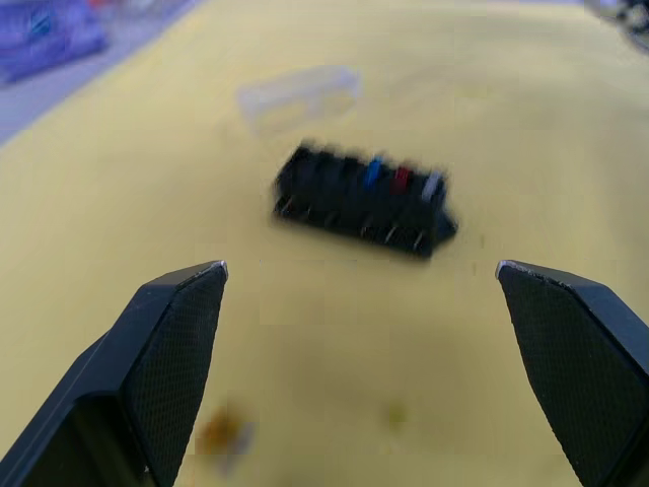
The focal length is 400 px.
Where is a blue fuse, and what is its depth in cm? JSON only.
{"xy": [372, 171], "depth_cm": 21.6}
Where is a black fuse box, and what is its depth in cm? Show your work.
Position in the image: (377, 202)
Opposite edges: (280, 172), (454, 221)
Size in the image = sqrt((454 - 280)^2 + (221 - 172)^2) = 181 px
Physical size ≈ 10.1 cm
Distance from the camera = focal length * physical size / size in the image = 400 * 10.1 / 181 = 22.3 cm
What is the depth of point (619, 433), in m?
0.060
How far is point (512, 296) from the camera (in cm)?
9.2
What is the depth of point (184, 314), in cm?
7.4
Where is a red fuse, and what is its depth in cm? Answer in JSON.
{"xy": [400, 183], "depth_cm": 21.0}
